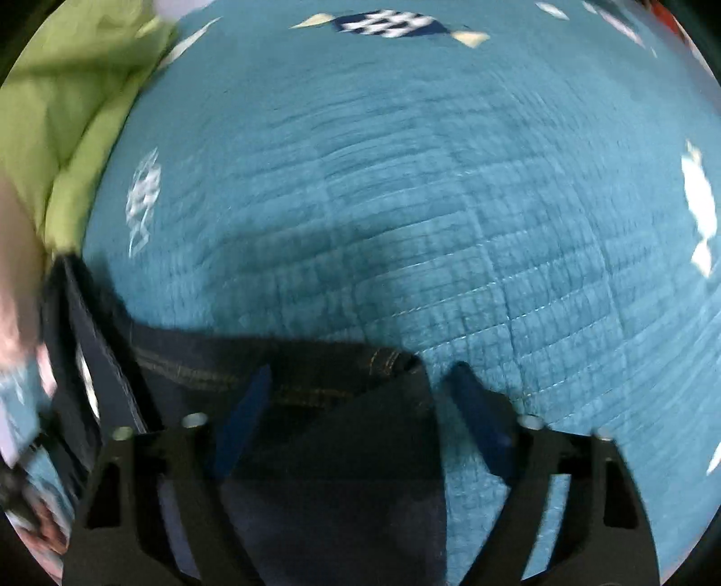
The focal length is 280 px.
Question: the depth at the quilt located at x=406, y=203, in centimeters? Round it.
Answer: Roughly 13 cm.

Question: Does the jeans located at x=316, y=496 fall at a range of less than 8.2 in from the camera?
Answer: yep

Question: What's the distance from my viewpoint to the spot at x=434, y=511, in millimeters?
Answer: I'd estimate 98 mm.

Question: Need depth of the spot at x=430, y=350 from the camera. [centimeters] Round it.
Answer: Maybe 11 cm.

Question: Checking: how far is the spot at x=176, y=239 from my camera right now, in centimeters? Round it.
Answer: It's about 15 cm away.

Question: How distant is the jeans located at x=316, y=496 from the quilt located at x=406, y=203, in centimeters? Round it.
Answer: Straight line: 15 cm.

